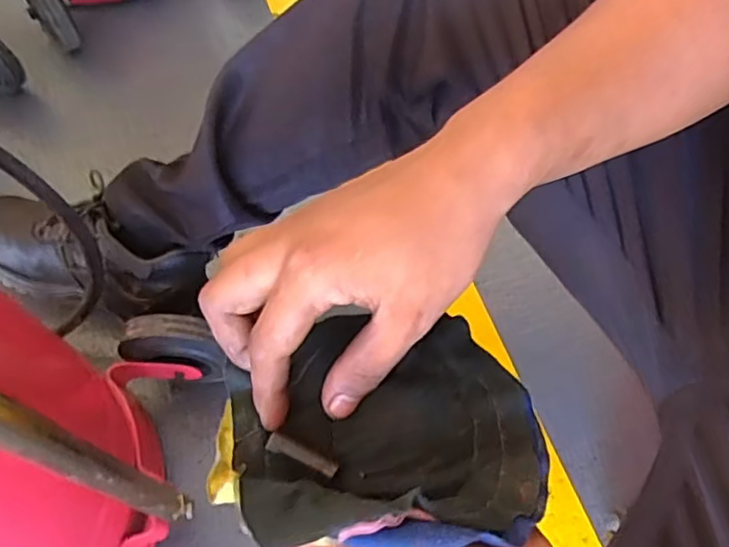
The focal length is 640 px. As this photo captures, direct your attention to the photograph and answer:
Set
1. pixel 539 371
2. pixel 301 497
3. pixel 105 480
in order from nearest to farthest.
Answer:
pixel 301 497
pixel 105 480
pixel 539 371

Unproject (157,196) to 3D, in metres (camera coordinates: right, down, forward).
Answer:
(-0.194, -0.072, 0.604)

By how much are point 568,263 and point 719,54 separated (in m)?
0.198

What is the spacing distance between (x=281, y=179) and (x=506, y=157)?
0.337 metres

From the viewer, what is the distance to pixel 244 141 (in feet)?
1.906

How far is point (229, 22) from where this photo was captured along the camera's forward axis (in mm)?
1047

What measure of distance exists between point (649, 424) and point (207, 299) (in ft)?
1.744

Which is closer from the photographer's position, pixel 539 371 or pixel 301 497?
pixel 301 497

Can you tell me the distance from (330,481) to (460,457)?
0.063m

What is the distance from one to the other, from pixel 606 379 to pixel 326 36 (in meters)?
0.449

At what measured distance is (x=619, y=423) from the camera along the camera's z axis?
2.142ft

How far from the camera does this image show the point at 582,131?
11.69 inches

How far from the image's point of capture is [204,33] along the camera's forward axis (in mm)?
1035

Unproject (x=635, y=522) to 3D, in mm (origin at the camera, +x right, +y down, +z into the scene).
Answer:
(164, 150, 377)

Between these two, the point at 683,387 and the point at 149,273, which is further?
the point at 149,273

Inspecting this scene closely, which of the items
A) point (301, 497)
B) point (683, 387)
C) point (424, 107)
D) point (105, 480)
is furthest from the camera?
point (424, 107)

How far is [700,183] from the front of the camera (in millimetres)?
402

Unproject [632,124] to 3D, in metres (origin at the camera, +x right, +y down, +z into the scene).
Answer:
(0.135, -0.075, 0.314)

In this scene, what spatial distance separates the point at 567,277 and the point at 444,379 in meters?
0.218

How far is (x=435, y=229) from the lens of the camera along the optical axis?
270 mm

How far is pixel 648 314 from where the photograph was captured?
41.9 cm

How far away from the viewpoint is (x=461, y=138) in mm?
284

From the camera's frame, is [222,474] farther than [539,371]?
No
